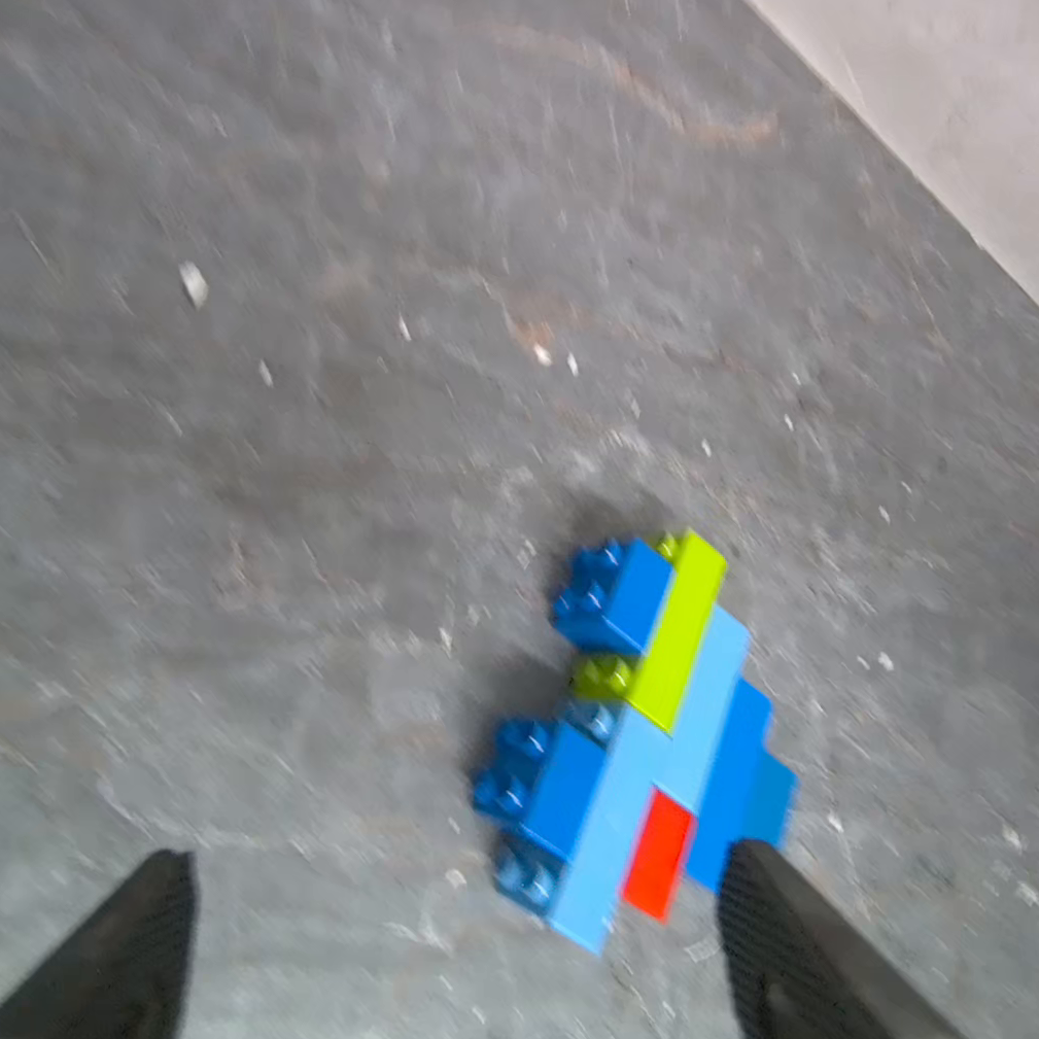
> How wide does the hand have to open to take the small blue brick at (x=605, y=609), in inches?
1.2 inches.
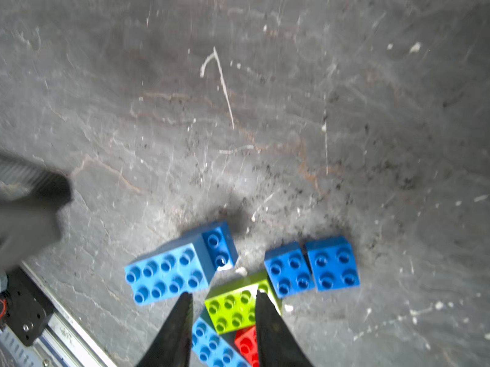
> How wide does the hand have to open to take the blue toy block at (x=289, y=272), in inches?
1.2 inches.
